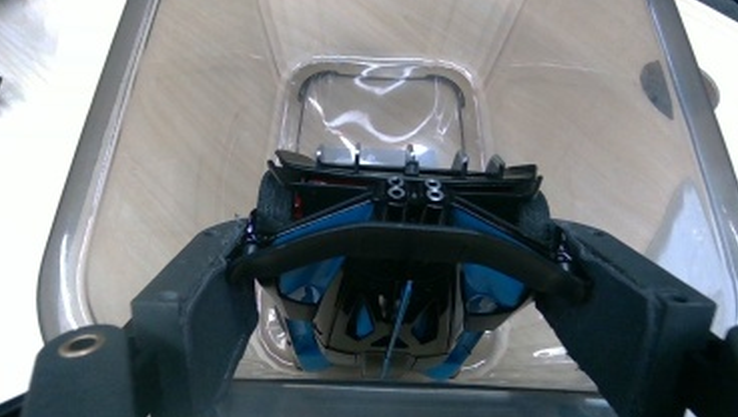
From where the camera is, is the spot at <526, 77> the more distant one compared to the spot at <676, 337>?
yes
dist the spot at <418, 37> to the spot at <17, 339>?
roughly 27.7 cm
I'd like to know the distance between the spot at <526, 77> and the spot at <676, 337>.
roughly 25.6 cm
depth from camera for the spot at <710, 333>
roughly 6.4 cm
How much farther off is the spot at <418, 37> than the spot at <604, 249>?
roughly 19.7 cm
